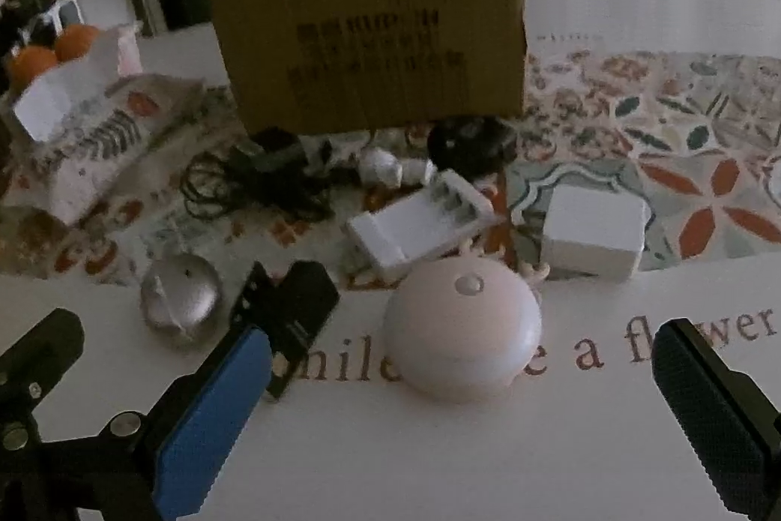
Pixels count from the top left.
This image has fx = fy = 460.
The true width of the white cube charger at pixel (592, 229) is 5.3 centimetres.
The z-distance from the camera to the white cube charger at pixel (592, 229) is 23.3 centimetres.
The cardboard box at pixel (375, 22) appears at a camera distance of 29.9 centimetres.
